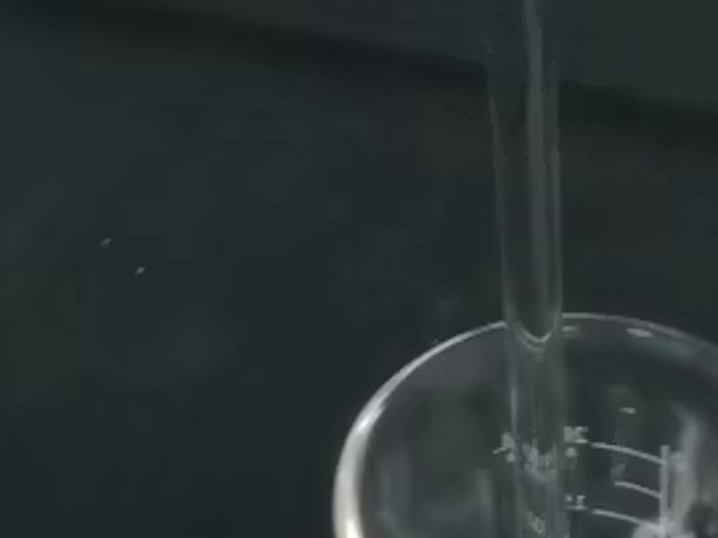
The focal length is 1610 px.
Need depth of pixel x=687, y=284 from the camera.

38.5 centimeters

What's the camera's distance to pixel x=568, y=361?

25.2 centimeters

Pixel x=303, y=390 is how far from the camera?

37.1 centimeters

